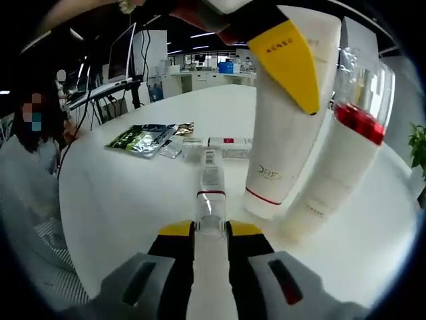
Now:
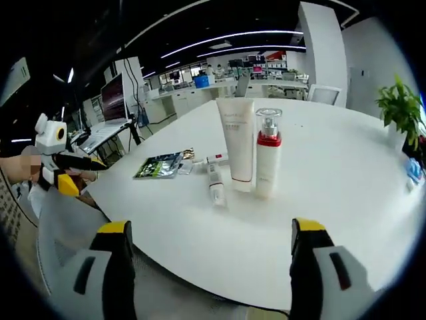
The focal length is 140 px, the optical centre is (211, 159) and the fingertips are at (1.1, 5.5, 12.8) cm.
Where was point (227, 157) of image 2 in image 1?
[249, 146]
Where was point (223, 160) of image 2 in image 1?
[236, 149]
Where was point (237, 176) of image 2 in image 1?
[258, 188]
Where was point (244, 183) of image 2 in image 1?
[268, 203]
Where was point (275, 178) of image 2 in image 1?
[336, 213]
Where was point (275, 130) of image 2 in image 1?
[379, 104]
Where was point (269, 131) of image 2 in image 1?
[367, 99]
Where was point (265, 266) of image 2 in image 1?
out of view
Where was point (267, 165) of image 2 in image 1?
[341, 184]
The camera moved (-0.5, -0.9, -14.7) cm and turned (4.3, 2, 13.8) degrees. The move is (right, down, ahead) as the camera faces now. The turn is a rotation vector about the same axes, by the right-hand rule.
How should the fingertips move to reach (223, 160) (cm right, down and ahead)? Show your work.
Match in image 1: (236, 149)
Lens distortion: small
Corrected for the turn = (236, 149) rotated by (-4.3, -2, -13.8) degrees = (229, 154)
Parallax in x = 229 − 223 = 6 px, too small to triangulate
Depth by eye ≈ 35.2 cm
Right of the camera = (x − centre x) × depth ÷ focal length = (223 − 211) × 35.2 ÷ 140 = 3.0 cm
Down from the camera = (y − centre y) × depth ÷ focal length = (160 − 159) × 35.2 ÷ 140 = 0.3 cm
Offset = (right, down, depth) − fingertips = (3.0, 0.3, 35.2) − (1.1, 5.5, 12.8) = (1.9, -5.2, 22.4) cm
Between the fingers? no
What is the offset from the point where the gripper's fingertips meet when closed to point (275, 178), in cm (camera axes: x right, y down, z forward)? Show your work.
Match in image 1: (336, 213)
Lens distortion: too large to triangulate
Depth by eye ≈ 22.5 cm
Right of the camera ≈ 11.3 cm
Down from the camera ≈ 3.3 cm
Offset = (right, down, depth) − fingertips = (11.3, 3.3, 22.5) − (1.1, 5.5, 12.8) = (10.2, -2.2, 9.7) cm
Between the fingers? no
